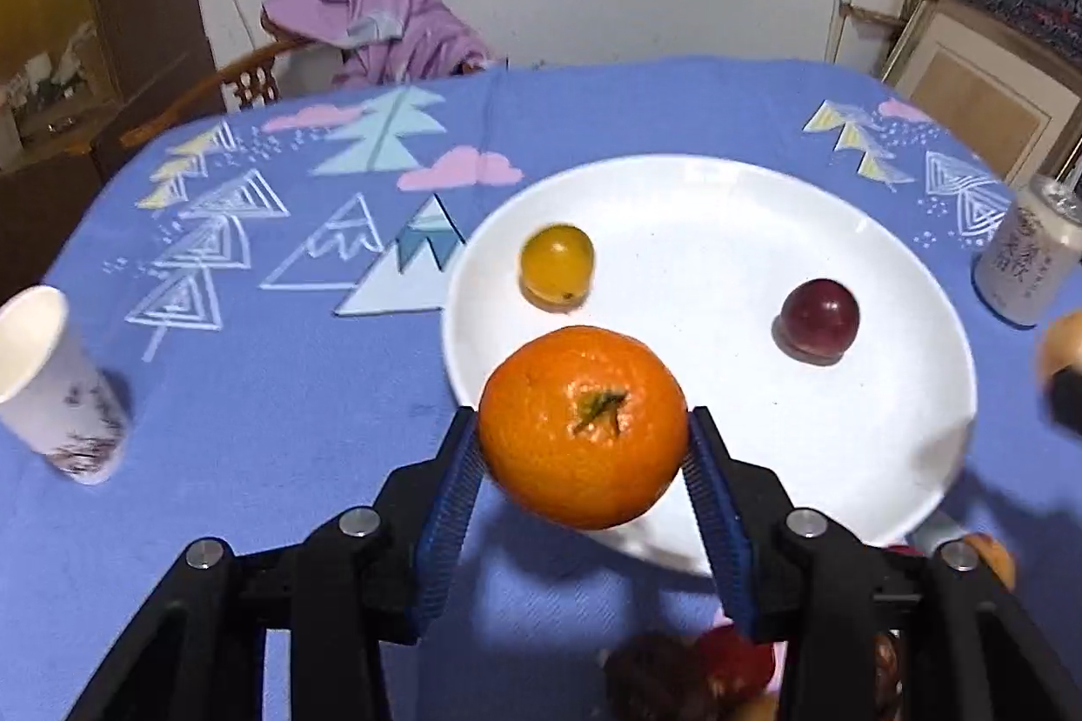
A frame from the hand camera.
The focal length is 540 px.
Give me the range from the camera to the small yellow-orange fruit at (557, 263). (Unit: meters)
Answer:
0.248
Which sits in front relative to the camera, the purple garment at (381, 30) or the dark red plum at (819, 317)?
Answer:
dark red plum
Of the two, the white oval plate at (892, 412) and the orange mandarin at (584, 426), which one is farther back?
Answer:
white oval plate
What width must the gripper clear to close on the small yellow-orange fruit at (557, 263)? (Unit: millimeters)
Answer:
35
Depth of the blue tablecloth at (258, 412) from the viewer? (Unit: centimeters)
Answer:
22.1
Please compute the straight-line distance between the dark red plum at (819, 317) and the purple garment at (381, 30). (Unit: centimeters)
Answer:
91.8
